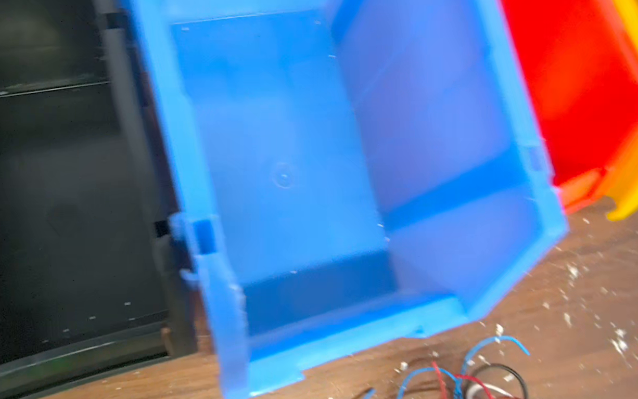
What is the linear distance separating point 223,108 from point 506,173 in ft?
0.56

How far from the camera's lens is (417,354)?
0.835 feet

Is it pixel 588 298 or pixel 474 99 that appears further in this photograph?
pixel 588 298

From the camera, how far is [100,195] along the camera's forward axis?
0.20m

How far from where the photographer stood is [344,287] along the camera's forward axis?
24.4 centimetres

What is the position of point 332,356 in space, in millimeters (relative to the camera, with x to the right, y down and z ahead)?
(7, 77, 176)

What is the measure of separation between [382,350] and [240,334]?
160 mm

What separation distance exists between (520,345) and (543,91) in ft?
0.59

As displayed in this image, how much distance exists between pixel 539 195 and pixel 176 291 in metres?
0.16

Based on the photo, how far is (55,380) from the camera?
145 millimetres

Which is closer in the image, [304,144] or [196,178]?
[196,178]

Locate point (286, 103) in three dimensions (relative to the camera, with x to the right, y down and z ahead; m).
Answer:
(-0.026, -0.063, 0.266)

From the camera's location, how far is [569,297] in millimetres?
318

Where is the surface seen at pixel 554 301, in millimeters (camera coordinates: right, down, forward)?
(188, 80, 311)

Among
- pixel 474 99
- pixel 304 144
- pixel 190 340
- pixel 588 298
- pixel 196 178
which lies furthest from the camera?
pixel 588 298

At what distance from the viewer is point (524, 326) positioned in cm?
29.5

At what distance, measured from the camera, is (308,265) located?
0.788 feet

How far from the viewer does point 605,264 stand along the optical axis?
13.42 inches

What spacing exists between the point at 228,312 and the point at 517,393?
26.7cm

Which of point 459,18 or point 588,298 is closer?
point 459,18

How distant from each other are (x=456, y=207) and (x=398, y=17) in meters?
0.10

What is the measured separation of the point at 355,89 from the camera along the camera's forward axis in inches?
10.61

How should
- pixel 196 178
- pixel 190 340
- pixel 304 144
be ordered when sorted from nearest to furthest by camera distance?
pixel 196 178, pixel 190 340, pixel 304 144
